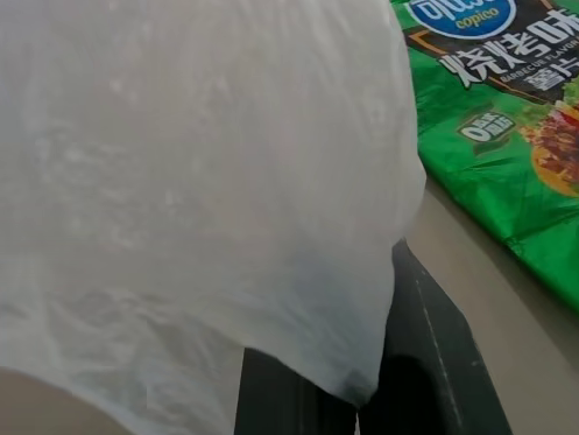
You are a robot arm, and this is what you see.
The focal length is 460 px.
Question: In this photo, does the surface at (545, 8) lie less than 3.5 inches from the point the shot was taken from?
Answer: No.

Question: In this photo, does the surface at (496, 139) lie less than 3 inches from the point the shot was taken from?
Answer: No.

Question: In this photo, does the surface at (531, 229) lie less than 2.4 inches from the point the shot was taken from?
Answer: No.

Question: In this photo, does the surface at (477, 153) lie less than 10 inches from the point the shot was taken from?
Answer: Yes.

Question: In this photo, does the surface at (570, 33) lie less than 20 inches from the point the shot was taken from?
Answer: Yes.

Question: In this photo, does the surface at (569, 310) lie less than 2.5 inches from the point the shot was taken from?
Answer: No.

